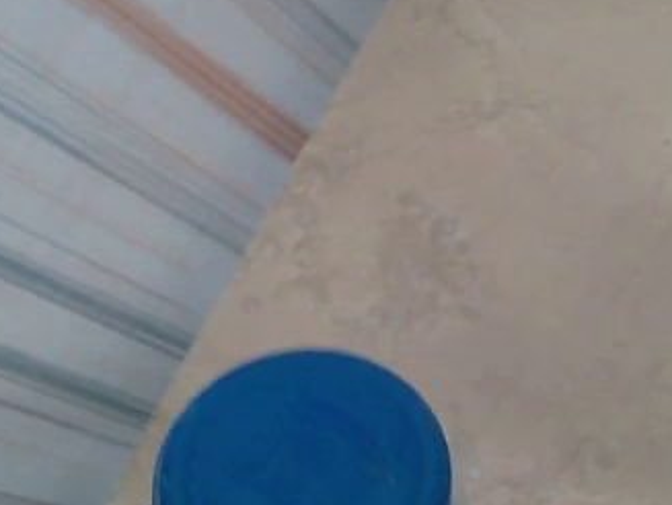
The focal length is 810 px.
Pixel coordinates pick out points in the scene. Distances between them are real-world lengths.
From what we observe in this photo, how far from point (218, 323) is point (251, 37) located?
26.5 centimetres

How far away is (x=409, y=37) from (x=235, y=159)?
20.1cm

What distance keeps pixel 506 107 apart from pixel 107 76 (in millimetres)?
336

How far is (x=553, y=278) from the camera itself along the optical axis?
48.4 cm

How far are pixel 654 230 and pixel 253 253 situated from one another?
1.224 ft

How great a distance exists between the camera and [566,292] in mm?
473

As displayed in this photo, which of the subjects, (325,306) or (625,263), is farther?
(325,306)

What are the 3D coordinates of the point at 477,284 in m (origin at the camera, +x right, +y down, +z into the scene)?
(0.094, 0.021, 0.525)

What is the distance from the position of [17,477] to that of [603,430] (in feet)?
1.76

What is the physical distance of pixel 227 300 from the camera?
717 mm

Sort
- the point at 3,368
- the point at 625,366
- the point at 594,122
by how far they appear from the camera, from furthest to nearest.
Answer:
the point at 3,368, the point at 594,122, the point at 625,366

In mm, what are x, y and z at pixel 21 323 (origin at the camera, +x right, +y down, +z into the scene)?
(-259, 60, 711)

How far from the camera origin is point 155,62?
723mm

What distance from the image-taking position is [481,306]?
0.51 metres

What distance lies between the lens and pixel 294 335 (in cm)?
63.3

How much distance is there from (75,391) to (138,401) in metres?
0.06

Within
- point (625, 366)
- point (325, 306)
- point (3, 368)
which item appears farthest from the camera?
point (3, 368)

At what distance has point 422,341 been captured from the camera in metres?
0.54

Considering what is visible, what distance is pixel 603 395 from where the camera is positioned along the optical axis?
0.42 metres

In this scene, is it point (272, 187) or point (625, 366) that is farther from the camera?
point (272, 187)

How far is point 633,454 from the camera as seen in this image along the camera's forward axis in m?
0.40

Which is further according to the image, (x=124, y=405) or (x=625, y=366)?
(x=124, y=405)

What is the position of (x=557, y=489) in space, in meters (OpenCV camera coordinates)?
(0.119, 0.127, 0.418)
